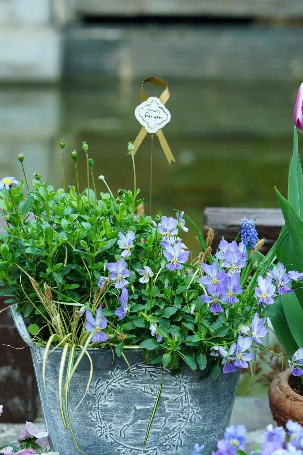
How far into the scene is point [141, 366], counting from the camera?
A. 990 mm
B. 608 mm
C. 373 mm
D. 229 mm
A
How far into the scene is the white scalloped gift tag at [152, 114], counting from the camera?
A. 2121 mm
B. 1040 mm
B
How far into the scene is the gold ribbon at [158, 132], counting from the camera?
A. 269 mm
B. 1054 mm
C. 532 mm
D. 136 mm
B
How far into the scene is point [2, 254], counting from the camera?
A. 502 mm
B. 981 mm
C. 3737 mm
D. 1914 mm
B
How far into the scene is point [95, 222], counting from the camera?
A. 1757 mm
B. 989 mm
B
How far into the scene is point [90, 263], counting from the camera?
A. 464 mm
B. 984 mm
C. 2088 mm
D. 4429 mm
B
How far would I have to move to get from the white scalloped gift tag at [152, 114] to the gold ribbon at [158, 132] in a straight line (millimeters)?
26 mm
